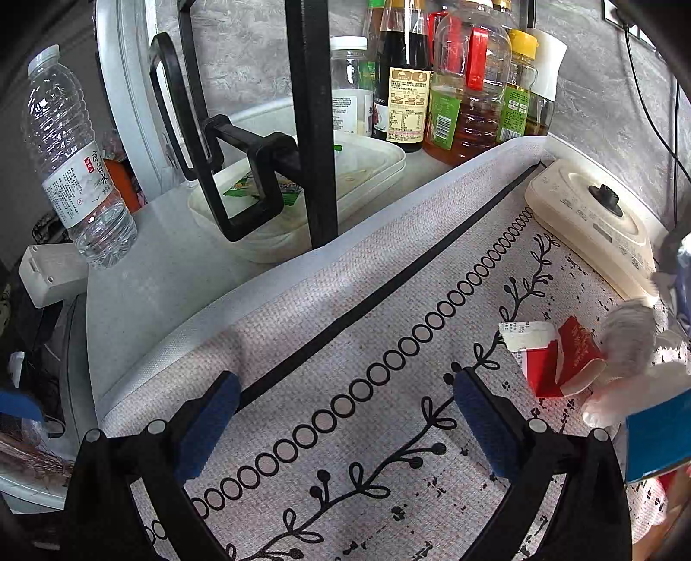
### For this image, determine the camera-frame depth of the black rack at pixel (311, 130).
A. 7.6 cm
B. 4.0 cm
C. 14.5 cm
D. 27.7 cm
A. 7.6 cm

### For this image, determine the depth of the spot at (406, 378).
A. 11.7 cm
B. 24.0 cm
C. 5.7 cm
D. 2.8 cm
A. 11.7 cm

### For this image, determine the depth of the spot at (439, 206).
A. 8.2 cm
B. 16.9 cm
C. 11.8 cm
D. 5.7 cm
B. 16.9 cm

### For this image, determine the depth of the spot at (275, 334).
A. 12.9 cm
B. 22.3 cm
A. 12.9 cm

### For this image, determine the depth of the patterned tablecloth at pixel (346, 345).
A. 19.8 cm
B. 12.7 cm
B. 12.7 cm

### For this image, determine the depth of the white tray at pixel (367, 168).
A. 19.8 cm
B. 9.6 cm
A. 19.8 cm

